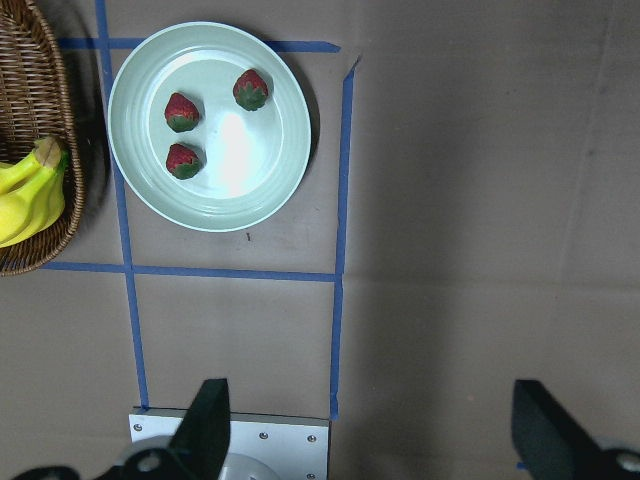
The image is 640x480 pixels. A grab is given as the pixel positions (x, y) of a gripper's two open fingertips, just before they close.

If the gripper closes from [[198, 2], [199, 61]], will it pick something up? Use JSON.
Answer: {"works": true}

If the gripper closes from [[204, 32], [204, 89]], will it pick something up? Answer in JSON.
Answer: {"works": false, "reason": "misses"}

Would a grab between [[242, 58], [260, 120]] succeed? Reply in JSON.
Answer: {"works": true}

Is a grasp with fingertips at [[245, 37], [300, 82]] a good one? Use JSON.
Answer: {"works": false, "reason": "misses"}

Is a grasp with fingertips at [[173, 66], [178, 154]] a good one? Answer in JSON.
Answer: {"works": false, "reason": "blocked"}

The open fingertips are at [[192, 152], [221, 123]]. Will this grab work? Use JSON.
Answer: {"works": false, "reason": "misses"}

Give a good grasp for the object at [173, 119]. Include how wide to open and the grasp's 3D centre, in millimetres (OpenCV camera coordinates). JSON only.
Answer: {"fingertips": [[161, 116], [207, 105]], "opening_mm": 49, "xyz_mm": [-144, -128, 466]}

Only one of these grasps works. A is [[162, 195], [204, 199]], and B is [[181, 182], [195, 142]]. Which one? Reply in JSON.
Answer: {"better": "B", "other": "misses"}

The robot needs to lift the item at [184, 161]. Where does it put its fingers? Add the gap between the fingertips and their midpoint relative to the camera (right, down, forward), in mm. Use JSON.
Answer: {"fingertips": [[158, 148], [212, 170]], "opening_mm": 59, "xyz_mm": [-148, -83, 482]}

